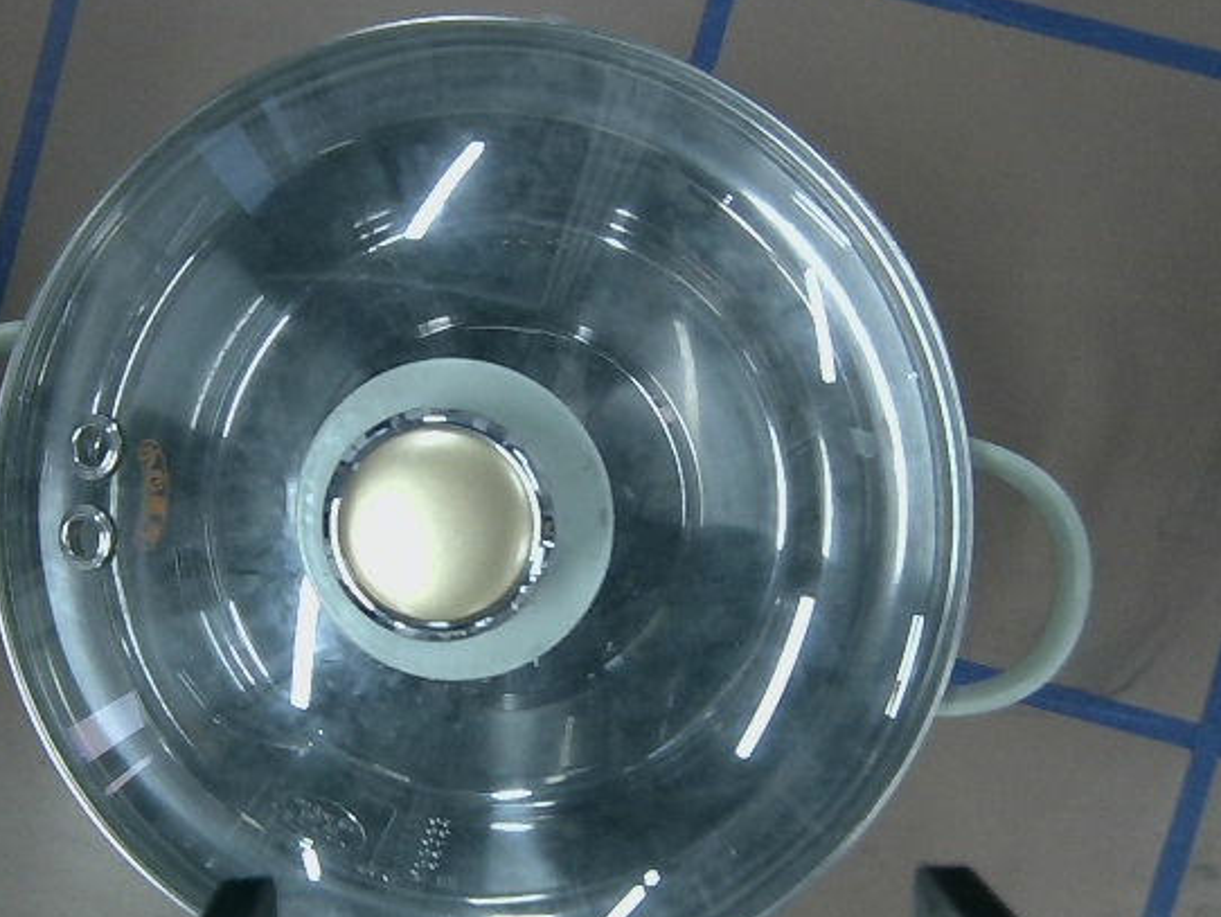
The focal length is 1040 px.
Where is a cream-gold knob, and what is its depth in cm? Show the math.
Pixel: (438, 517)
Opposite edges: (393, 616), (483, 434)
Span in pixels = √((483 - 393)² + (616 - 434)²) = 203 px
Actual span ≈ 3.9 cm
Distance = focal length × actual span / span in pixels = 1040 × 3.9 / 203 = 20.0 cm
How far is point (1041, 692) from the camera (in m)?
0.381
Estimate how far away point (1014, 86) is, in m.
0.379
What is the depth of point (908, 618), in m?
0.259
